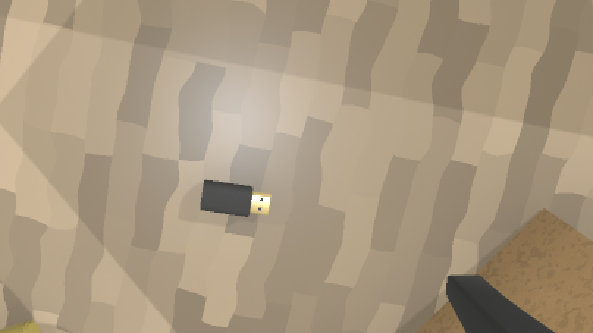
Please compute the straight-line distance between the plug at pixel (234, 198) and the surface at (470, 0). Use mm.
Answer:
109 millimeters.
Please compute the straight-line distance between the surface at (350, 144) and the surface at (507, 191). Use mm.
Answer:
62 millimeters.
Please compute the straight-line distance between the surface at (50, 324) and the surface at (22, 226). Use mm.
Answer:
42 millimeters.
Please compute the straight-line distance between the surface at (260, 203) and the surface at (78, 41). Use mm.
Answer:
87 millimeters.
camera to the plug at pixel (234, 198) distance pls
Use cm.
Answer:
21.8 centimeters.
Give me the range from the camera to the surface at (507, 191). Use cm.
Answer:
23.1 centimeters.
